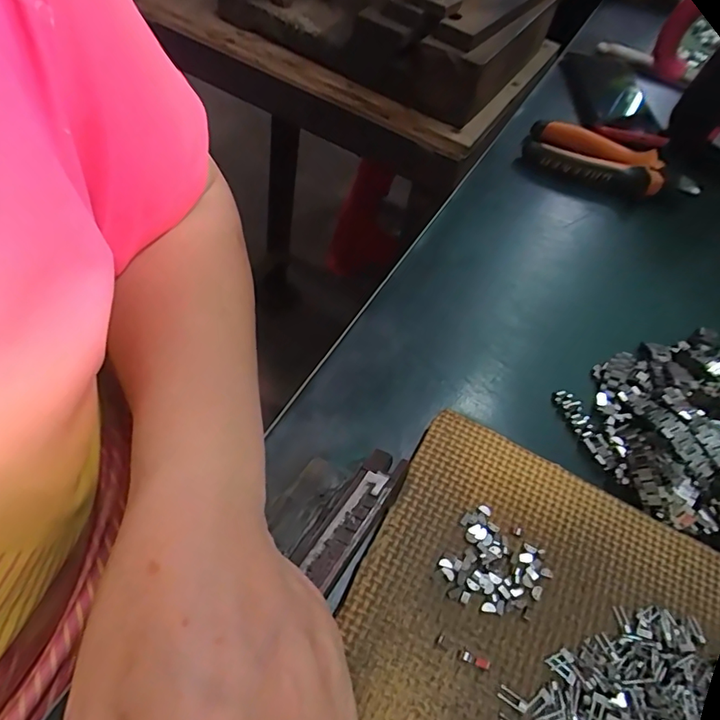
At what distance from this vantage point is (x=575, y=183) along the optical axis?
0.45 m

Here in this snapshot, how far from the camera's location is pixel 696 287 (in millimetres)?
473

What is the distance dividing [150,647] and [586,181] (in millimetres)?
464

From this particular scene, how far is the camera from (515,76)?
1.775 feet

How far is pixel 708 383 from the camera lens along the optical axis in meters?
0.30

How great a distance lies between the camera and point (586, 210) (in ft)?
1.43

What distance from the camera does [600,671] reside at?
222mm

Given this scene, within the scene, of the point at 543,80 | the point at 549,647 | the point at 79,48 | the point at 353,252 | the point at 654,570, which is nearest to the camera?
the point at 79,48

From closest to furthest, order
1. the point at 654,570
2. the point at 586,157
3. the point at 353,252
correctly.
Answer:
the point at 654,570 < the point at 586,157 < the point at 353,252

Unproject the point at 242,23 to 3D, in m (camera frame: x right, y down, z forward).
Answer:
(-0.121, -0.346, 0.527)

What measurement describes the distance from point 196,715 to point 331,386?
0.597 ft

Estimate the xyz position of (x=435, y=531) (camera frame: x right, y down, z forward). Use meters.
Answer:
(0.037, 0.083, 0.249)

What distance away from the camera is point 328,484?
10.23 inches

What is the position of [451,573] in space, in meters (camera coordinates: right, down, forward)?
(0.042, 0.098, 0.235)

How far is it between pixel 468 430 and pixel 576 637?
10.7 centimetres

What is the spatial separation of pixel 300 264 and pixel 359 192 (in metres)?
0.23

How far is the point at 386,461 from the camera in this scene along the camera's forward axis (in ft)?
0.88

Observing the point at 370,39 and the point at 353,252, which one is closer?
the point at 370,39

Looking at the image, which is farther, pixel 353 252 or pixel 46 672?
pixel 353 252

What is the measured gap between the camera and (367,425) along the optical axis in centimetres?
28.5

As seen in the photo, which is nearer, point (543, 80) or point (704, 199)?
point (704, 199)

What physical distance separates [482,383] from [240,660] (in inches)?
8.38

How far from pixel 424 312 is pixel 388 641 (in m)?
0.20
